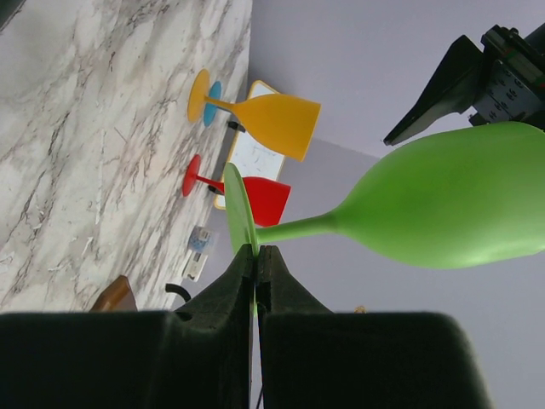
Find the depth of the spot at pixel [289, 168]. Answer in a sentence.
From the viewpoint of this photo, the spot at pixel [289, 168] is 97.1 cm away.

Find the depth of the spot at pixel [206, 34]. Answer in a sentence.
From the viewpoint of this photo, the spot at pixel [206, 34] is 41.6 cm away.

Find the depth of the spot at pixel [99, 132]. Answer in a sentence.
From the viewpoint of this photo, the spot at pixel [99, 132] is 25.5 cm away.

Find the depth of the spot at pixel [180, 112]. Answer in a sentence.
From the viewpoint of this photo, the spot at pixel [180, 112] is 41.7 cm away.

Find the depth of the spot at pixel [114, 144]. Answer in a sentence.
From the viewpoint of this photo, the spot at pixel [114, 144] is 28.4 cm away.

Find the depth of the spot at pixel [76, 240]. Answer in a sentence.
From the viewpoint of this photo, the spot at pixel [76, 240] is 27.4 cm away.

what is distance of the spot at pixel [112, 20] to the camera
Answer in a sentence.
Relative to the camera, the spot at pixel [112, 20] sits at a depth of 22.7 cm.

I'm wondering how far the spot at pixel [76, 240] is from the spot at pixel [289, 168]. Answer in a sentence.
Measured in 3D, the distance from the spot at pixel [289, 168] to the spot at pixel [76, 240] is 74.0 cm.

